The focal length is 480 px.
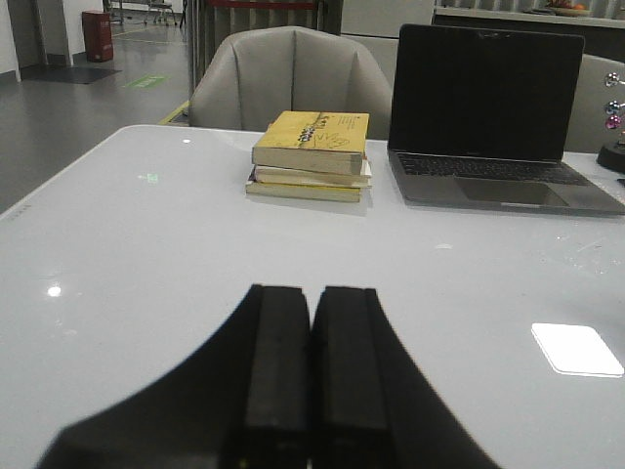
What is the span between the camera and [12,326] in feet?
1.24

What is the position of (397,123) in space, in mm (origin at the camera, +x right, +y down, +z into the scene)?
(142, -150, 806)

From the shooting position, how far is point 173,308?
1.343ft

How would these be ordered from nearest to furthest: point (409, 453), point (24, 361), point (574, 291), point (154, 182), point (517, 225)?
point (409, 453) < point (24, 361) < point (574, 291) < point (517, 225) < point (154, 182)

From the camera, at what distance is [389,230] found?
0.57m

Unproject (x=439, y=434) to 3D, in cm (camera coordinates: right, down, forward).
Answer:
(1.8, 3.2, 7.0)

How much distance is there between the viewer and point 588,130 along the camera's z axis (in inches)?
40.54

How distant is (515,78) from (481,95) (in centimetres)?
5.7

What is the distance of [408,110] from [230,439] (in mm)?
781

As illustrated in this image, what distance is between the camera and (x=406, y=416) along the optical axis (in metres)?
0.07

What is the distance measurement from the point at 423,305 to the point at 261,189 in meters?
0.29

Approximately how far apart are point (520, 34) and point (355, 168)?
0.38 meters

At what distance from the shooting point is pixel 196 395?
73mm

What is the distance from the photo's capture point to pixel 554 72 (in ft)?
2.57

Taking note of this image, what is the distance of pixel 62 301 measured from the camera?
16.11 inches

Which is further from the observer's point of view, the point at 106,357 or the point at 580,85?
the point at 580,85

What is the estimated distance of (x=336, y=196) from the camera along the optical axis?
63.3 centimetres

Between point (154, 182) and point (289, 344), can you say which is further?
point (154, 182)

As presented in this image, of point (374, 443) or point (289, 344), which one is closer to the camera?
point (374, 443)

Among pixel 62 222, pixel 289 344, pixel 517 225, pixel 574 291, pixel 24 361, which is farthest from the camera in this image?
pixel 517 225

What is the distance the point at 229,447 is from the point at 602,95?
115.8 centimetres

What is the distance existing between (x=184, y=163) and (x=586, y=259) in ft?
1.81

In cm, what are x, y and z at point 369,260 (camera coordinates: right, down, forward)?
(5.9, 5.0, 50.2)
